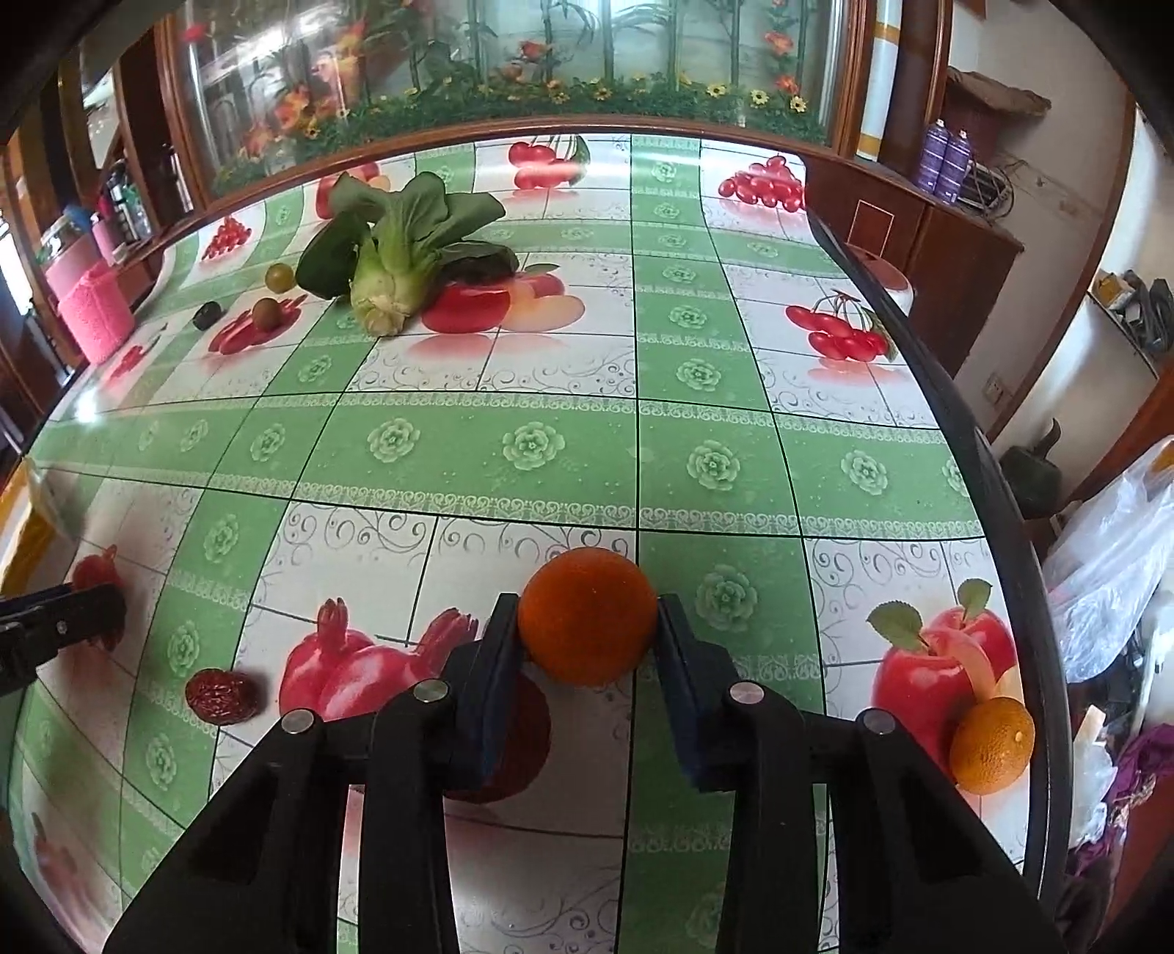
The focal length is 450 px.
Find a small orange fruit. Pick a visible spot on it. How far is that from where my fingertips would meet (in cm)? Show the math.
Where the fingertips would meet: pixel (586, 614), depth: about 12.9 cm
Small orange fruit: pixel (588, 607), depth: about 10.2 cm
Forward = object depth - fingertip depth = 10.2 - 12.9 = -2.7 cm
Right of the fingertips: about 0.0 cm
Down from the fingertips: about -0.9 cm
Distance = sqrt(forward^2 + right^2 + down^2) = sqrt((-2.7)^2 + 0.0^2 + (-0.9)^2) = 2.8 cm
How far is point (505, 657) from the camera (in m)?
0.09
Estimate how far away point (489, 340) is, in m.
0.21
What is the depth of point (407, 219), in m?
0.20
